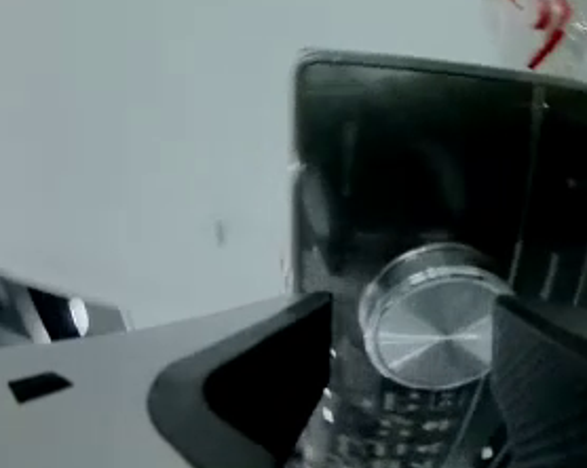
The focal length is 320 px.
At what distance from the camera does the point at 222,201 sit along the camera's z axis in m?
0.99

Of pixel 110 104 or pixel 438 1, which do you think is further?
pixel 110 104

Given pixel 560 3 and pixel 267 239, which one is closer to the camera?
pixel 560 3

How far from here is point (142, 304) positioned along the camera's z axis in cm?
124.4

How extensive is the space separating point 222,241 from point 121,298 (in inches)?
20.49

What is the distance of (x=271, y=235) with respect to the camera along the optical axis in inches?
40.18

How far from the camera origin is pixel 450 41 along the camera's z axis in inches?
25.61

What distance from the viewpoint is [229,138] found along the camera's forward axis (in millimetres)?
887

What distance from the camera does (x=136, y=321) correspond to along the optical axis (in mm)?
1304

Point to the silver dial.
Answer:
(438, 321)

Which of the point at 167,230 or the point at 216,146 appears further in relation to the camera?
the point at 167,230

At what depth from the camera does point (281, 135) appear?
0.86 metres

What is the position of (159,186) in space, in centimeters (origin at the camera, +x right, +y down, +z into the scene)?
(-41.3, -12.9, 100.3)

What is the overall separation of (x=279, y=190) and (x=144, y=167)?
1.385 feet

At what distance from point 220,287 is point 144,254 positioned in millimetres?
280

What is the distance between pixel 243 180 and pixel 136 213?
1.315 feet

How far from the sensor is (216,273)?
112.9 centimetres

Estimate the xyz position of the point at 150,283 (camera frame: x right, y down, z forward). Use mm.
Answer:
(-508, 187, 1204)
